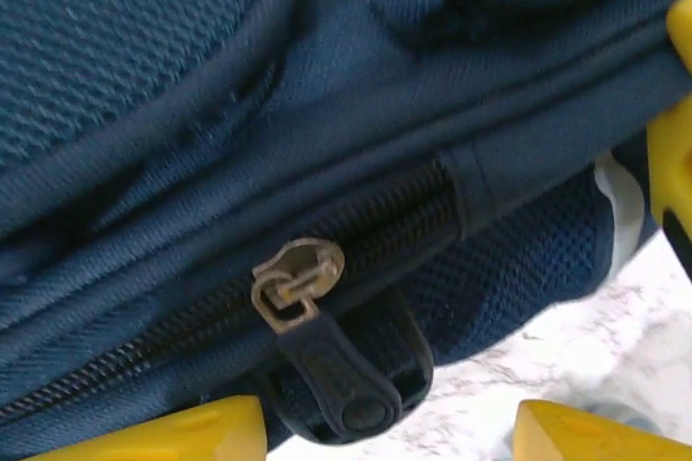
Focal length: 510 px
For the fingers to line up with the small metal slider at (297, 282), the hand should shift 1.5 cm left.
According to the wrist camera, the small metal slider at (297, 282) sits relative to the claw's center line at 3.0 cm up.
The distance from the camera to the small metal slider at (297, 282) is 8.1 cm.
